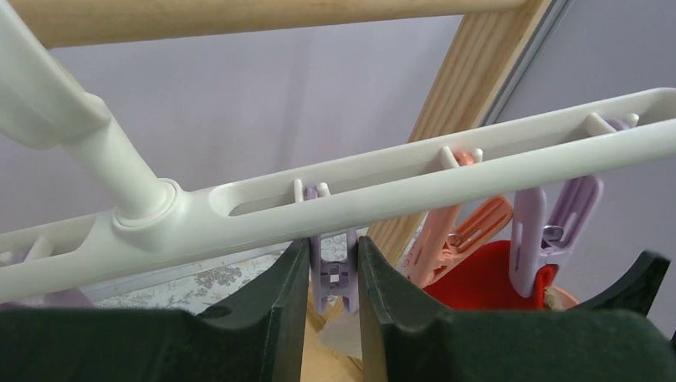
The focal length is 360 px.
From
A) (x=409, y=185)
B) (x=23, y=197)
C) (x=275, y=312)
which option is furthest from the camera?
(x=23, y=197)

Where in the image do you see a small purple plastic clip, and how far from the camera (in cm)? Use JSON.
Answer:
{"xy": [333, 279], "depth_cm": 14.1}

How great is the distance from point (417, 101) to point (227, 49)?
37.0cm

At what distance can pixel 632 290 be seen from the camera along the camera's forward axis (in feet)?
0.86

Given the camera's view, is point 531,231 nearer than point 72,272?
No

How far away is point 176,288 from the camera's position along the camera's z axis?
61.8 centimetres

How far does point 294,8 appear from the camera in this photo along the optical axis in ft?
0.38

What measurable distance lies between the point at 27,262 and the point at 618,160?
20.3cm

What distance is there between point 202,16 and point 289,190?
0.198 feet

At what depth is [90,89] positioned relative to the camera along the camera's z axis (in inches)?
15.26

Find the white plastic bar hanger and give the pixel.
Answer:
(485,158)

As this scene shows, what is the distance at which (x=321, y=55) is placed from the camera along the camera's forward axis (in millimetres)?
500

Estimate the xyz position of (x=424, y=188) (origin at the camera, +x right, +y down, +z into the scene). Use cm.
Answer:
(2.8, -0.1, 11.7)

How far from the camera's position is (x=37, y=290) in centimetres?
12.2

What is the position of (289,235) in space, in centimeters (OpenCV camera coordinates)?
(-1.7, 1.5, 12.3)

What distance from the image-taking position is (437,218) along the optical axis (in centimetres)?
15.1

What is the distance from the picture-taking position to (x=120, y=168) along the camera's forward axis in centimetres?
11.0

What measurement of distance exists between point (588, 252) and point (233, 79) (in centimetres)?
71.6

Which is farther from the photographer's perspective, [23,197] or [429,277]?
[23,197]
